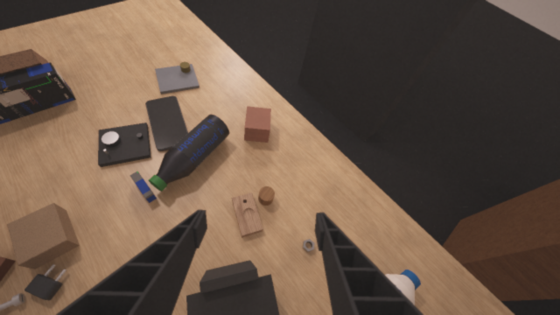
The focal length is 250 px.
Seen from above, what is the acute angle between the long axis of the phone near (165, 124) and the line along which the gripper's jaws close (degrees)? 65
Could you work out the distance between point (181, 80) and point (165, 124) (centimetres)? 13.6
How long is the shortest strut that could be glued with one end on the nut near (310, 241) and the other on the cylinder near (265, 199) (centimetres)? 9.2
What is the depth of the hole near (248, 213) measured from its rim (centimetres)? 0.4
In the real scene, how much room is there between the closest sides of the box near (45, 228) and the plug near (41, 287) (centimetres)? 1.1
